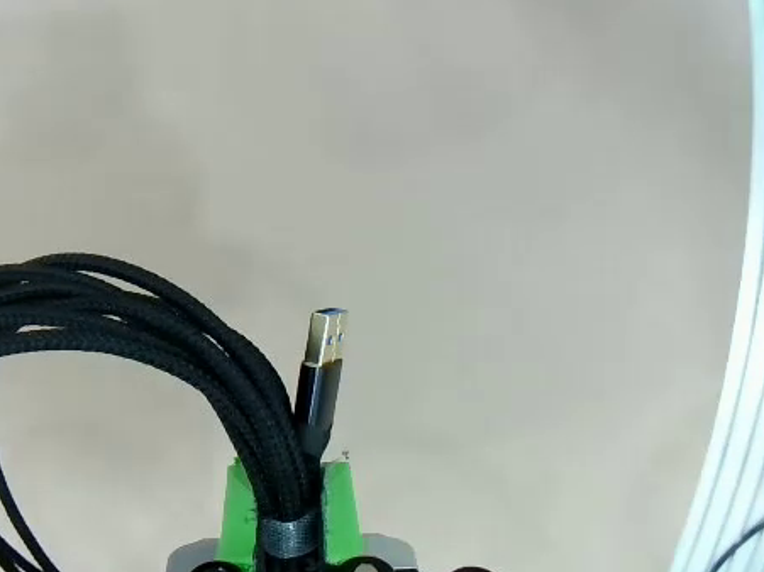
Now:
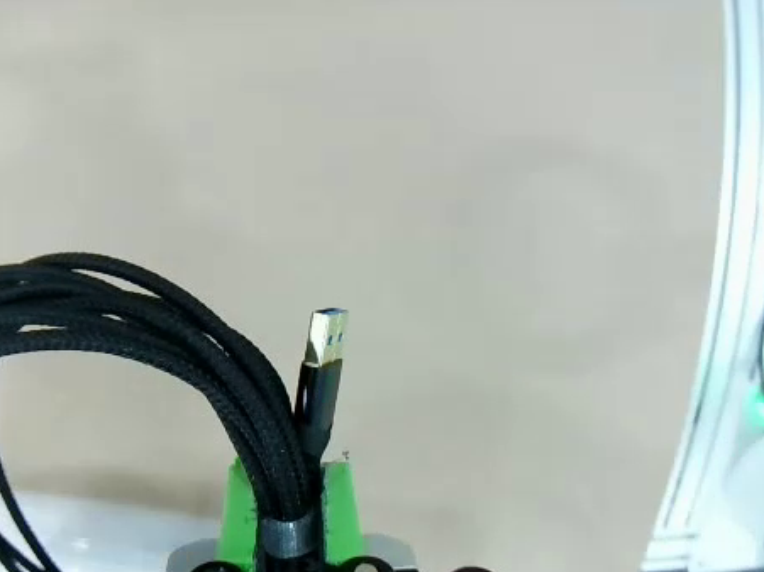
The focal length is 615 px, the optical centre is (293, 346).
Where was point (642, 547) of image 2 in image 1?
out of view
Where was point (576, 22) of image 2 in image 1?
[539, 468]
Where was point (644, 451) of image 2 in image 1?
out of view
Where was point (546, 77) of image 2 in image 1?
[493, 525]
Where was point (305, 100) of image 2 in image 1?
hidden
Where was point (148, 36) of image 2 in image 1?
[66, 465]
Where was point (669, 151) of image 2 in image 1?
[613, 570]
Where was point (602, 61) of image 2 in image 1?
[558, 503]
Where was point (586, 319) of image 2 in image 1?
out of view
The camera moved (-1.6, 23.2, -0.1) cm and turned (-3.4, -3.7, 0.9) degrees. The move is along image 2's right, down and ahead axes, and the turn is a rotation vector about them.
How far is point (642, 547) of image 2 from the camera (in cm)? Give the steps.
In image 1: out of view, so can't triangulate
Depth ≈ 40.7 cm
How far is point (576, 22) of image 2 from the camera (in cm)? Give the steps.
In image 1: (539, 468)
Lens distortion: too large to triangulate
Depth ≈ 29.6 cm
